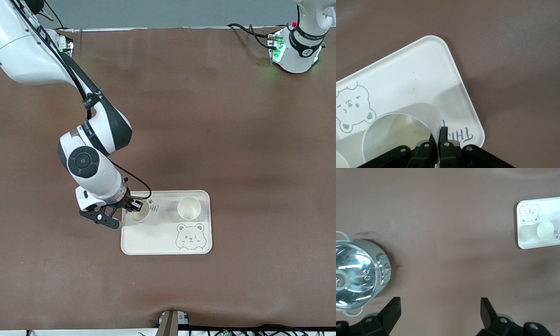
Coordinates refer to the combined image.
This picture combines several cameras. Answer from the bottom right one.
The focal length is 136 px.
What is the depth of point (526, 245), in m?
0.646
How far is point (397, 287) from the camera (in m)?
0.617
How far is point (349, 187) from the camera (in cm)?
54.4
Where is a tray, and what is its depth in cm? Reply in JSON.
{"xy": [525, 239], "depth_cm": 64.3}
